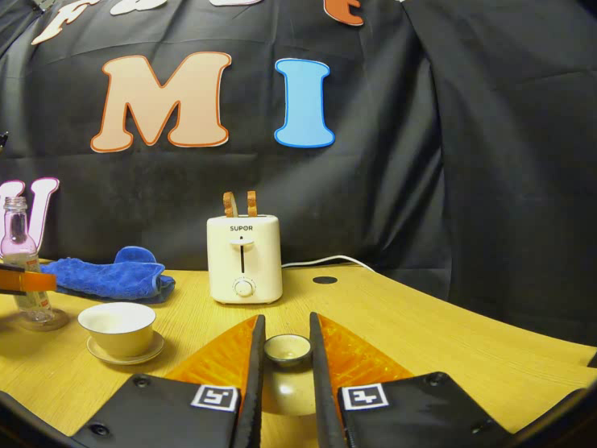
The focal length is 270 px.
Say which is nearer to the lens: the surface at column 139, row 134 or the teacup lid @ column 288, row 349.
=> The nearer one is the teacup lid @ column 288, row 349.
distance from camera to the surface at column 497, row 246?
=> Close to 543 mm.
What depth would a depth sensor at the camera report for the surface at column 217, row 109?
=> About 629 mm.
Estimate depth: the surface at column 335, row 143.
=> Around 710 mm.
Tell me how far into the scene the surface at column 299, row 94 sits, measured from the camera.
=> Looks like 679 mm.
